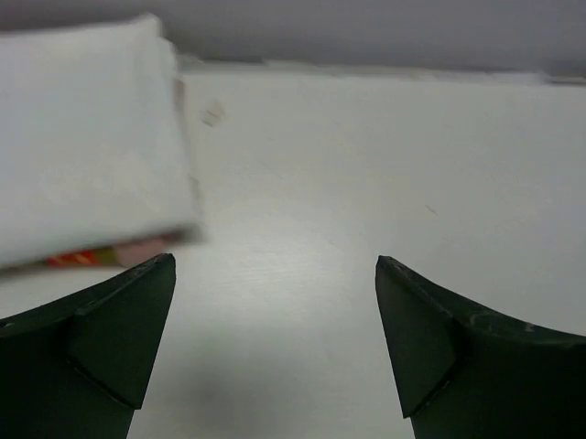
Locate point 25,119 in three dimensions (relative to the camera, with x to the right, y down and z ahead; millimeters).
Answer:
(-227, -90, 310)

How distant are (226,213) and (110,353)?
27.1 cm

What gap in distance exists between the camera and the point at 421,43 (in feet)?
1.44

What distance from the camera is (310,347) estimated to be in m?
0.34

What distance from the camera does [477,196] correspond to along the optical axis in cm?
41.4

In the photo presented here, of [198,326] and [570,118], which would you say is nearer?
[198,326]

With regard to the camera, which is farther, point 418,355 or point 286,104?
point 286,104

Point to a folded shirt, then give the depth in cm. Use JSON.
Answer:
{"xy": [92, 137], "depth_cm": 31.1}

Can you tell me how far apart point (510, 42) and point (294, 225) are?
1.201ft

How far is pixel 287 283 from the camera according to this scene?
35.6 centimetres

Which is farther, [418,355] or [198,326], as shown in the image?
[198,326]

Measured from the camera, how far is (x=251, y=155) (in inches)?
15.11

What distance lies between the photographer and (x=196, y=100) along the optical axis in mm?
390

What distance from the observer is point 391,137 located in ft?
1.36

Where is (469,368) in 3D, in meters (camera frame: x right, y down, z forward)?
(0.037, 0.029, 0.072)

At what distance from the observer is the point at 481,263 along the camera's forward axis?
39.4cm

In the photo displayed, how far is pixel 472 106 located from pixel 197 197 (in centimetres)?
35.2

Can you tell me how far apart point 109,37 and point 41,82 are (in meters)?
0.08
